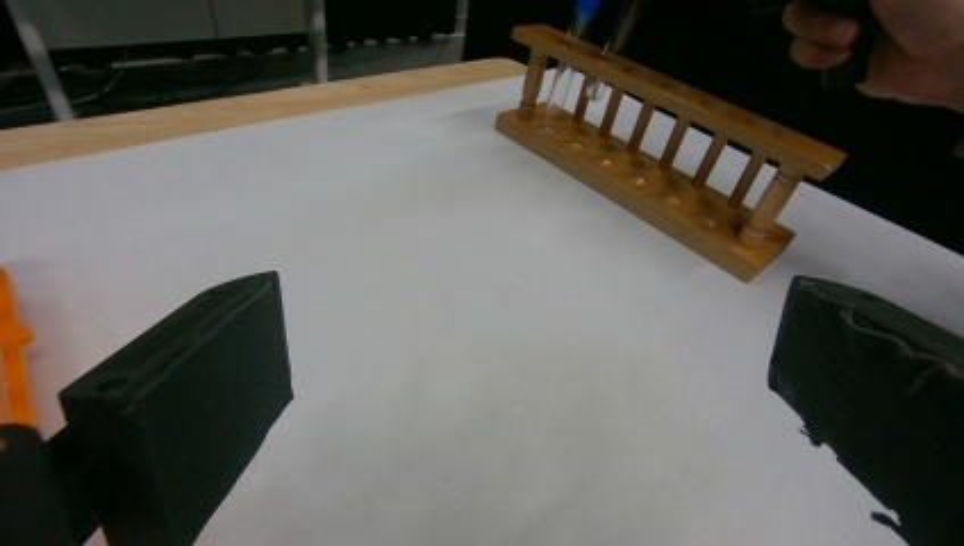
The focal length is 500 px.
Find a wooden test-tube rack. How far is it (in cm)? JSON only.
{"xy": [730, 233], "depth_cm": 33.4}
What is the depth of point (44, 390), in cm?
19.5
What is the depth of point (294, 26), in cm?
164.3
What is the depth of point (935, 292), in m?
0.344
